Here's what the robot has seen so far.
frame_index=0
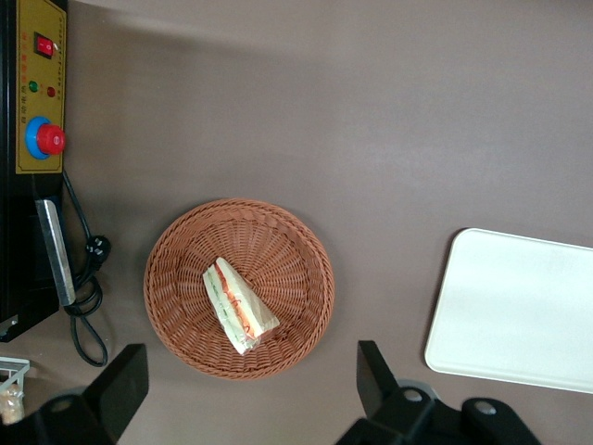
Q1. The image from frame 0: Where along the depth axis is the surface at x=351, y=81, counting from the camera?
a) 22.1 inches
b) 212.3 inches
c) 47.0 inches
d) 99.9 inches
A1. a) 22.1 inches

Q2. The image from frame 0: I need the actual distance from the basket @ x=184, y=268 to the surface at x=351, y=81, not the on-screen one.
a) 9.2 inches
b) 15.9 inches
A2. b) 15.9 inches

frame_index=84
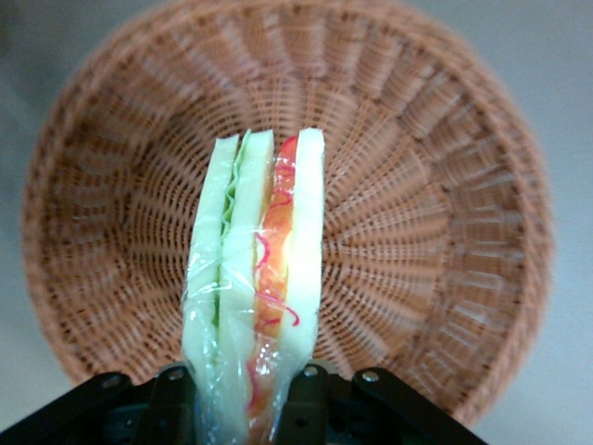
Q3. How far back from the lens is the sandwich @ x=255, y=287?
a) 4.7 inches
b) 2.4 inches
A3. a) 4.7 inches

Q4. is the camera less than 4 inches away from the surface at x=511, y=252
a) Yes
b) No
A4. b) No

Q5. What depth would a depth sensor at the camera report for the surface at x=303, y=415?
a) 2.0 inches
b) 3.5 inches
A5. b) 3.5 inches

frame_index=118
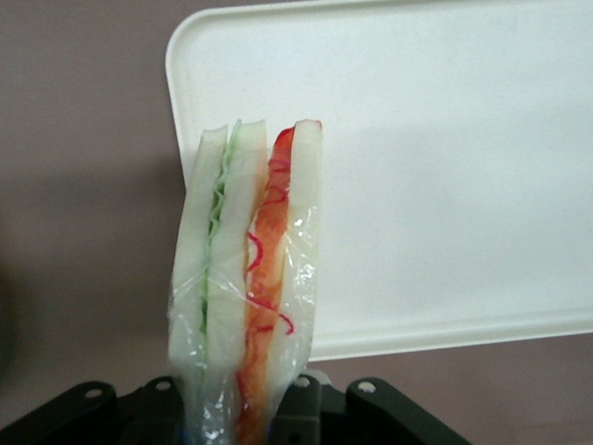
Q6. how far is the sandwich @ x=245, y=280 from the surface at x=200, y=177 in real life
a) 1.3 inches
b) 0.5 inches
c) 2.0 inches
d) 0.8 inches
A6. c) 2.0 inches

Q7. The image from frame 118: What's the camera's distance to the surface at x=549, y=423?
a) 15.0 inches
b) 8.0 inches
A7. a) 15.0 inches

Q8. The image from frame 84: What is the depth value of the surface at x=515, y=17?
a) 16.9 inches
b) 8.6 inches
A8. b) 8.6 inches

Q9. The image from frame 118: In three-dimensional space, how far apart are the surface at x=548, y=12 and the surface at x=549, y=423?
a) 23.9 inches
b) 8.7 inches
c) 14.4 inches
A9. c) 14.4 inches

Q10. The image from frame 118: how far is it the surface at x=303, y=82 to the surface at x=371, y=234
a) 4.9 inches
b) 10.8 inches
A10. a) 4.9 inches

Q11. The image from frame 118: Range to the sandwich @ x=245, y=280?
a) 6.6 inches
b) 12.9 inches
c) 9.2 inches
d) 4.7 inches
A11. d) 4.7 inches

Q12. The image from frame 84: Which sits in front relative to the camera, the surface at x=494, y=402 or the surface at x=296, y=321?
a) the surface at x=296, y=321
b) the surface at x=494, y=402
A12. a) the surface at x=296, y=321

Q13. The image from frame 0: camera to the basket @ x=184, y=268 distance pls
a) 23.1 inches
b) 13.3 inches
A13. a) 23.1 inches

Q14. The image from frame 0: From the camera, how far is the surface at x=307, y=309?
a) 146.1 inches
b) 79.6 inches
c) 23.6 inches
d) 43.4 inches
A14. c) 23.6 inches

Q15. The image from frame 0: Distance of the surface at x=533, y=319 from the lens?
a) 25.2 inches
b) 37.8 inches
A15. a) 25.2 inches

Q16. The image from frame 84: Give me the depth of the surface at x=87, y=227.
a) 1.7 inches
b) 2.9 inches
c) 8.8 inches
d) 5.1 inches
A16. c) 8.8 inches

